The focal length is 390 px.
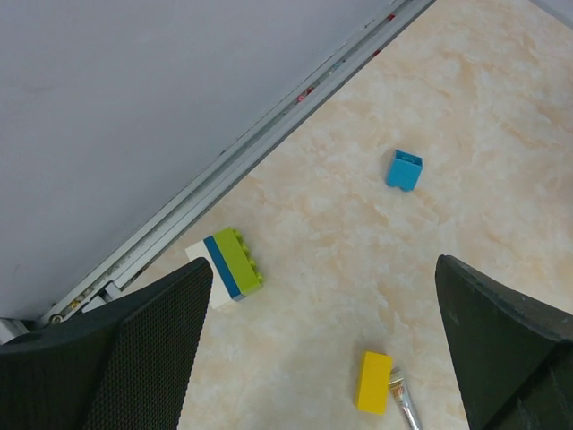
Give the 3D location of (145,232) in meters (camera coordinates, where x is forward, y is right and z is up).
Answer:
(0.458, -0.160, -0.020)

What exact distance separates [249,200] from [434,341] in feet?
0.781

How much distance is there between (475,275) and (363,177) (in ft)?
1.034

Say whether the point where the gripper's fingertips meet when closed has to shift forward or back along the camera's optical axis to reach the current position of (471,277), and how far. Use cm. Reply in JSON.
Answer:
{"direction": "back", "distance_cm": 3.7}

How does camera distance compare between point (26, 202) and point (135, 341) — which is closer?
point (135, 341)

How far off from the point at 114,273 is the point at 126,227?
52 millimetres

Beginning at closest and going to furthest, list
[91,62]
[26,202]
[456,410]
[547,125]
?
[91,62] < [26,202] < [456,410] < [547,125]

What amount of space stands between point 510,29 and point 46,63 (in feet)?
1.692

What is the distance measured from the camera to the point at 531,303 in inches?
3.57

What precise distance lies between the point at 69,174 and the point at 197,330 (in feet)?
0.822

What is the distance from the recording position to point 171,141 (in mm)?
399

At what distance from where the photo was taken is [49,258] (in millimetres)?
386

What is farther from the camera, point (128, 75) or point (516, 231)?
point (516, 231)

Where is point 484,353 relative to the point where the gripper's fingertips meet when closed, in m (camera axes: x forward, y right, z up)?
(-0.049, 0.039, -0.018)

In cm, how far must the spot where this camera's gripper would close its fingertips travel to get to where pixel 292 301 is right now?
24.7

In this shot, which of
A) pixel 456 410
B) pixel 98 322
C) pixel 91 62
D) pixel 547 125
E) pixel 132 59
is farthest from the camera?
pixel 547 125

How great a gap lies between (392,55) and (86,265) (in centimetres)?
43.1

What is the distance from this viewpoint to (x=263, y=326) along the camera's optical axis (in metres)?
0.381

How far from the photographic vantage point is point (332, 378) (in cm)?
36.3

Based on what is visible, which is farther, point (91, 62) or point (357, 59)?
point (357, 59)

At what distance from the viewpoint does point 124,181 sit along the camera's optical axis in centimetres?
38.7

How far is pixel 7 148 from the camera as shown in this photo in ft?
0.891

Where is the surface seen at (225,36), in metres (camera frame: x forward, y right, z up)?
(0.347, -0.053, 0.158)

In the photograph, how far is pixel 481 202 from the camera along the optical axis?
0.407 metres

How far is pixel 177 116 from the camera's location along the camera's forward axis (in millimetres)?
379

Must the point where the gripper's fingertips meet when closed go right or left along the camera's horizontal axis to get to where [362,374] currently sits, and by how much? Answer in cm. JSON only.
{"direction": "right", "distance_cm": 5.4}

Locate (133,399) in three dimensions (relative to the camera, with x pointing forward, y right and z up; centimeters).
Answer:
(9.2, -3.5, -4.2)
